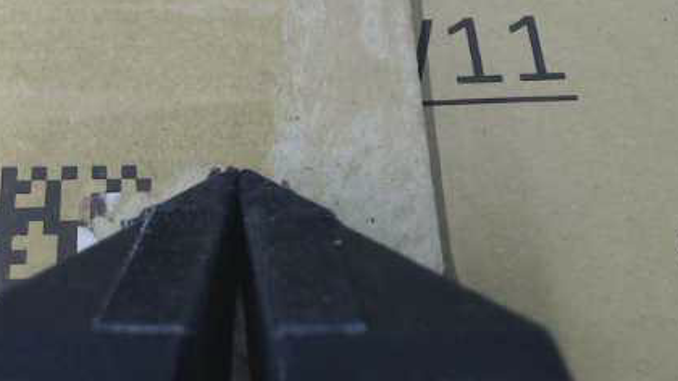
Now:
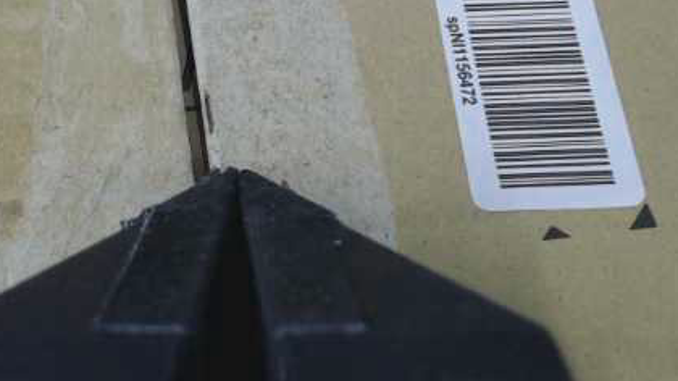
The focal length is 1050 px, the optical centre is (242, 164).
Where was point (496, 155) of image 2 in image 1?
moved
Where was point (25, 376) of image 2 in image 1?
on the gripper
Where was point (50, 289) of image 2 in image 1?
on the gripper
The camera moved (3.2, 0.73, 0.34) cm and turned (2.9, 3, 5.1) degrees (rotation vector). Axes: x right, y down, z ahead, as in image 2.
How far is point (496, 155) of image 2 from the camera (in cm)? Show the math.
Same point in image 1: it moved, so can't triangulate
Depth ≈ 17.7 cm
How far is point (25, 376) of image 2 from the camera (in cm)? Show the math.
Same point in image 1: it moves with the camera, so can't triangulate
Depth ≈ 8.9 cm
